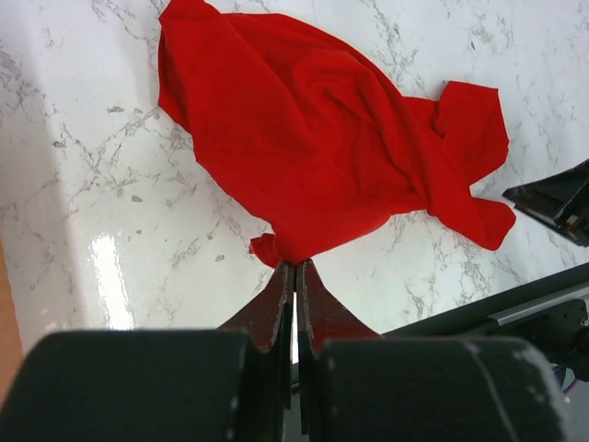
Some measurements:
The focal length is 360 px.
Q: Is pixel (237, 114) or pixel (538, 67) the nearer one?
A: Pixel (237, 114).
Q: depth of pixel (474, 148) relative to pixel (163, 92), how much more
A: 118 millimetres.
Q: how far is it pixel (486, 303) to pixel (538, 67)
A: 374 millimetres.
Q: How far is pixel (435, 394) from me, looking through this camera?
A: 30 millimetres.
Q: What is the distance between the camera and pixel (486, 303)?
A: 516 millimetres.
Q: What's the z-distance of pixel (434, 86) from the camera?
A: 489 millimetres.
